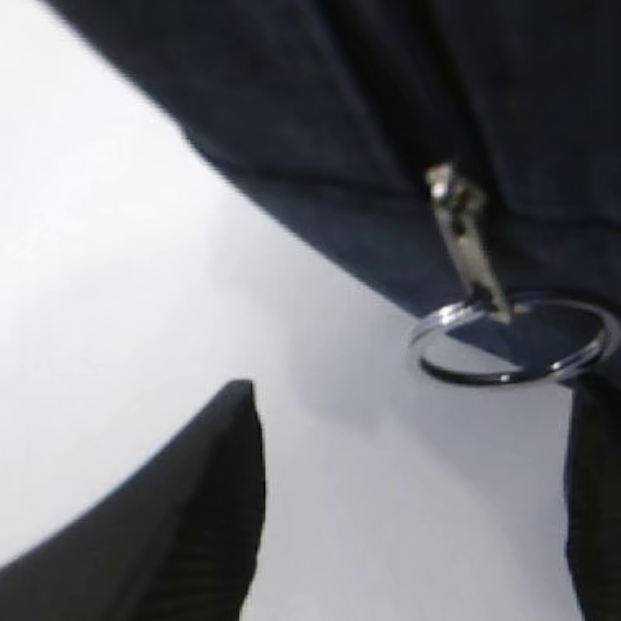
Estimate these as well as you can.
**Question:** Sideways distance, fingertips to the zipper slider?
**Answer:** right by 0.005 metres

